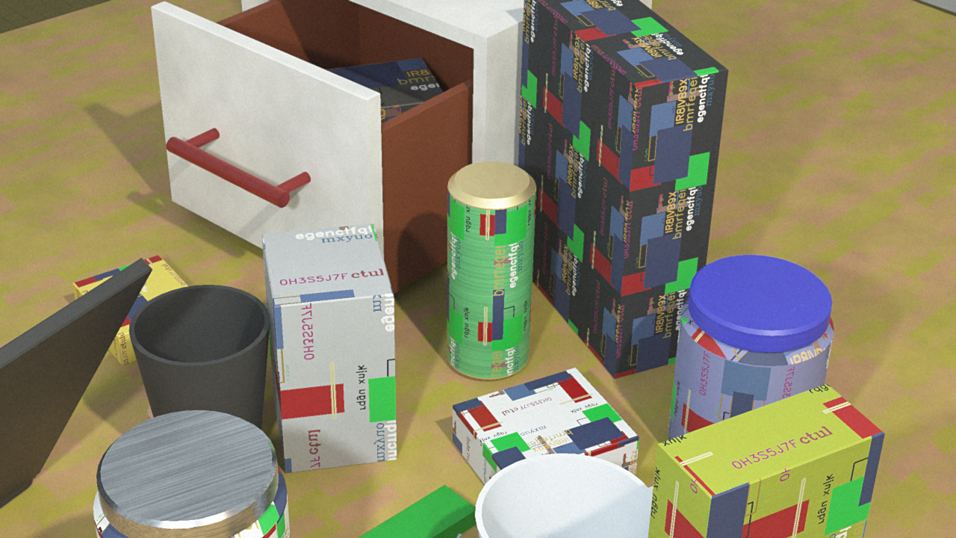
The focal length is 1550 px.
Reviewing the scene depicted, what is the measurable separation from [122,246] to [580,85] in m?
0.370

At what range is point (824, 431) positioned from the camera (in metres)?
0.676

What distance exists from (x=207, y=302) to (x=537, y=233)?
25.2cm

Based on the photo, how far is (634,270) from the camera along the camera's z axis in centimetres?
94.5

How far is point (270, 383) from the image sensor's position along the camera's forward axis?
979mm

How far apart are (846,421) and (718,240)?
45.4cm

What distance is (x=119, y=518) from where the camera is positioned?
25.90 inches

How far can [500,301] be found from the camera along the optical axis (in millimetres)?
947

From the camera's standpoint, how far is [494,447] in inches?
34.81

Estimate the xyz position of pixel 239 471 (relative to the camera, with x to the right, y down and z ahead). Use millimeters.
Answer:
(-104, 88, 677)

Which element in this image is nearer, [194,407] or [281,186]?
[194,407]

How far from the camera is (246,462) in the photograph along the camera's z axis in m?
0.682

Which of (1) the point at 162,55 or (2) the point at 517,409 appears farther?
(1) the point at 162,55

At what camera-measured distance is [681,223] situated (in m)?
0.941

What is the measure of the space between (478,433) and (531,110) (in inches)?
9.25

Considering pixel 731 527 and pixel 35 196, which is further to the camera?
pixel 35 196

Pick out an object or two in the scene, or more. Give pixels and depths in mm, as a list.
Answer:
- cup (199, 338): 911 mm
- can (490, 269): 933 mm

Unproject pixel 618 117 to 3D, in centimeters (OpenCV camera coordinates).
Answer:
(8.2, -8.8, 90.3)
